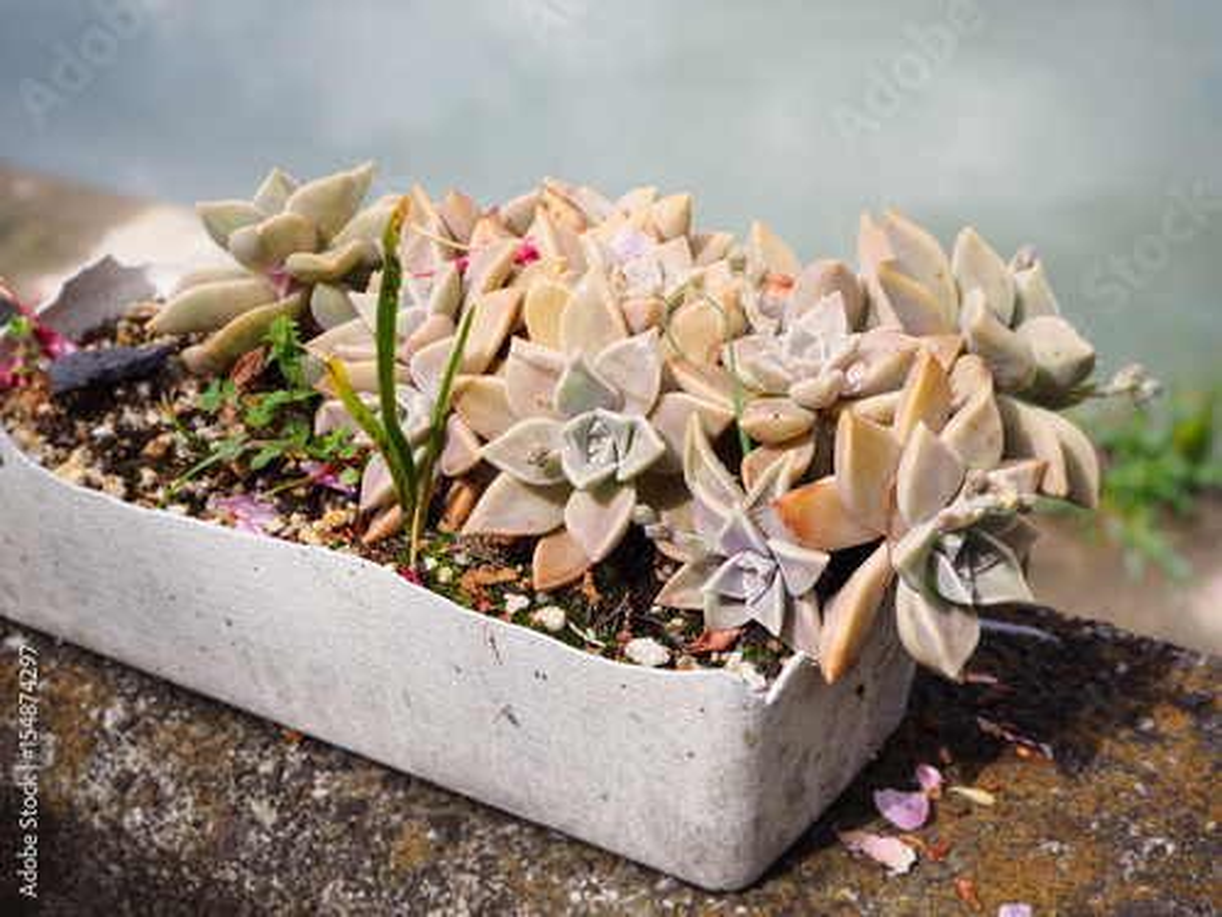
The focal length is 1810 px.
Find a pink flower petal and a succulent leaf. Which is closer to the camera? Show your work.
Pink flower petal: pixel (881, 849), depth ≈ 61.7 cm
Succulent leaf: pixel (854, 615), depth ≈ 54.6 cm
Depths: 54.6 < 61.7
Closer to the camera: succulent leaf
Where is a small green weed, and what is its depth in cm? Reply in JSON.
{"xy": [270, 419], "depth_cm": 66.6}
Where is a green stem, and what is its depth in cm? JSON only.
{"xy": [389, 353], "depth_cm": 59.7}
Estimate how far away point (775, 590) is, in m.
0.559
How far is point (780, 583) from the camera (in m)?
0.560
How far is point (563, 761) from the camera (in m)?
0.601
